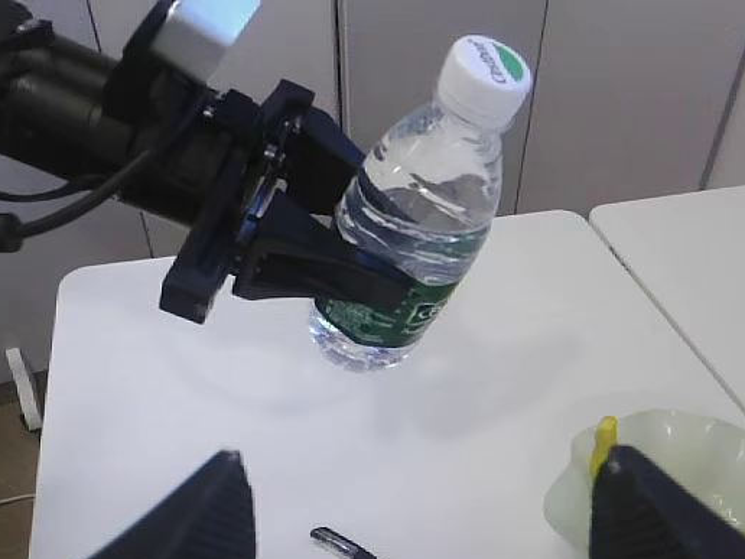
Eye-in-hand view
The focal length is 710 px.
In the plane at right angles to the fingers, the tool must move to align with the pen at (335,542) by 5.9 centimeters left and 29.9 centimeters down.
